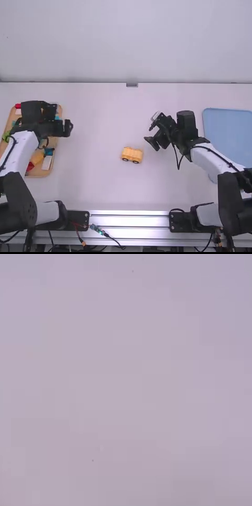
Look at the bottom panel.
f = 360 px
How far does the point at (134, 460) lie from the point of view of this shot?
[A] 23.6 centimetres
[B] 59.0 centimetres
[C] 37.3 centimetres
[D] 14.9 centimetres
[A]
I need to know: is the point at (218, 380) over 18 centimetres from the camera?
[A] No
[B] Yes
[B]
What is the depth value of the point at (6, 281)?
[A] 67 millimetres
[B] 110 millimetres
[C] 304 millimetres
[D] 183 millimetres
[C]
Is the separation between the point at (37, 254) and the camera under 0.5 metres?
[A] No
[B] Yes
[B]
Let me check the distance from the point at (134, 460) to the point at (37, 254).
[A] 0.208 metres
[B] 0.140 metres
[A]
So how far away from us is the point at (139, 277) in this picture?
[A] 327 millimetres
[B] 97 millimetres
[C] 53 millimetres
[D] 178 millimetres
[A]
